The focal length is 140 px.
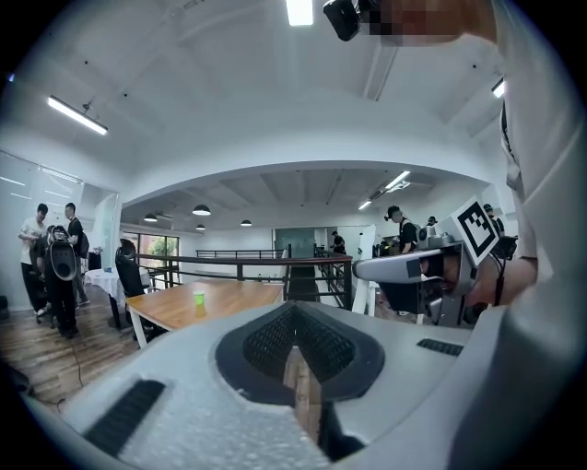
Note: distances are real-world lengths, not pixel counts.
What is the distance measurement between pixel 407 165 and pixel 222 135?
2.78m

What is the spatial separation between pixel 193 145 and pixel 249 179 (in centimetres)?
302.8

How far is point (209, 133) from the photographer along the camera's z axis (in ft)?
6.01

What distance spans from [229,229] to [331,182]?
5.92m

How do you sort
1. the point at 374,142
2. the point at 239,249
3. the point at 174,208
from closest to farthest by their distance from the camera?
1. the point at 374,142
2. the point at 174,208
3. the point at 239,249

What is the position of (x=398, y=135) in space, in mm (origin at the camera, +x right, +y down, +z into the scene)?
(1529, -1445, 1473)

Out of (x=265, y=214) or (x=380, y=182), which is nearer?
(x=380, y=182)

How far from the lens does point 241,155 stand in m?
1.69

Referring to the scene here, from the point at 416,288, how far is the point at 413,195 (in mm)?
8051

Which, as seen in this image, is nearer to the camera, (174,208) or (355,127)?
(355,127)

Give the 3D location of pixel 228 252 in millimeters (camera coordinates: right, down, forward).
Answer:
(-3668, 975, 7472)

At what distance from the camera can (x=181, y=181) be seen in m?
1.78

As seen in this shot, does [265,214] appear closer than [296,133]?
No

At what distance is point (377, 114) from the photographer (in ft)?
5.00

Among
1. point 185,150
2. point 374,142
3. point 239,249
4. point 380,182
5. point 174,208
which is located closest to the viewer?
point 374,142

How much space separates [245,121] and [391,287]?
2.61 meters

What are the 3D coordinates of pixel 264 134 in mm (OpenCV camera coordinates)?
(-405, -1427, 1688)

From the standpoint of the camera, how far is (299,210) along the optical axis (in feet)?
23.80

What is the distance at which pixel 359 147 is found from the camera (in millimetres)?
1518

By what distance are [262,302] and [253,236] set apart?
6876 mm

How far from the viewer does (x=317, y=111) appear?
1627 millimetres

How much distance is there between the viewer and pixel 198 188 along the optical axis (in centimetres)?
492.6

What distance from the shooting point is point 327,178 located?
16.008 feet
